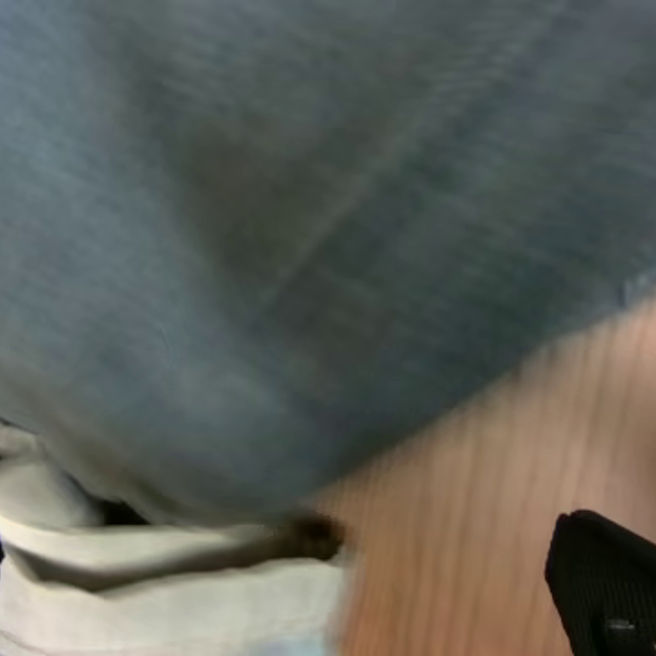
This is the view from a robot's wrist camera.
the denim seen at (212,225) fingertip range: 13 cm
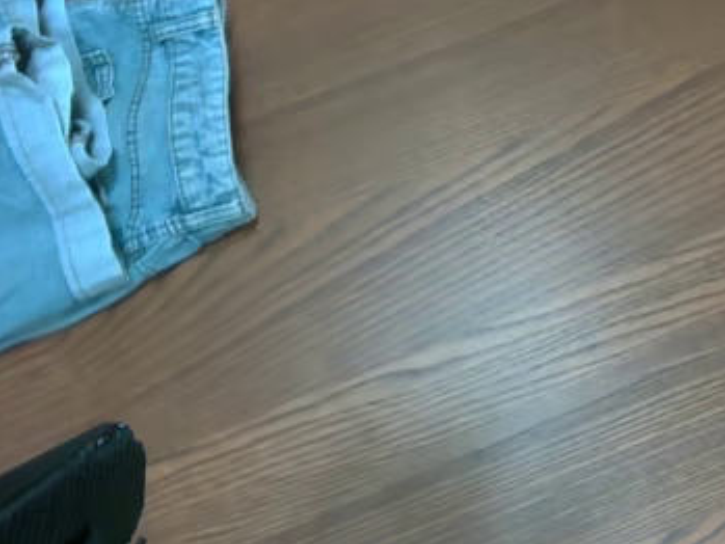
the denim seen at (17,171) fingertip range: 43 cm
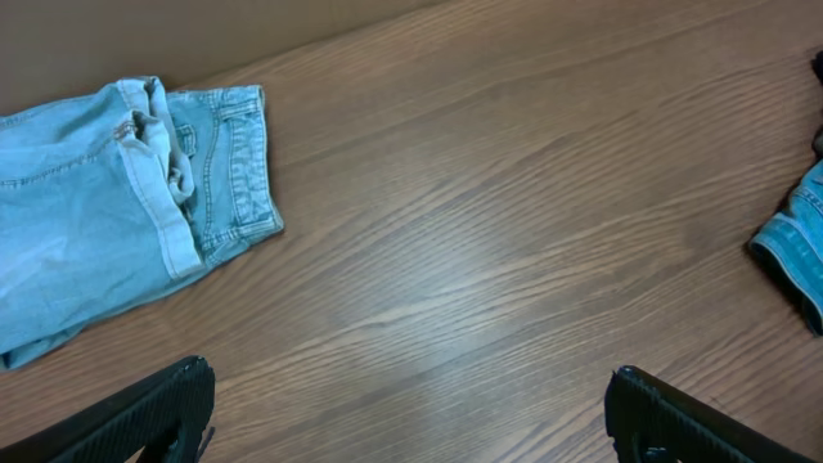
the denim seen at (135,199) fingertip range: 44 cm
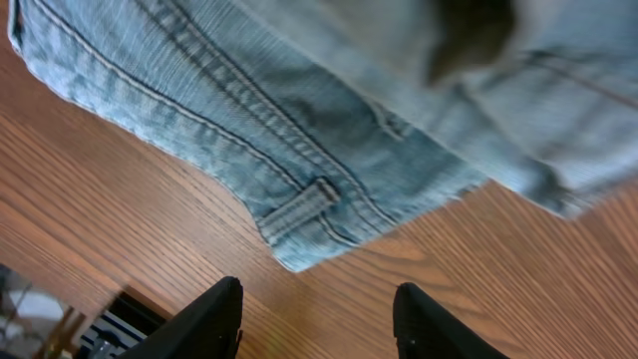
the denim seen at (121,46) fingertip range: 16 cm
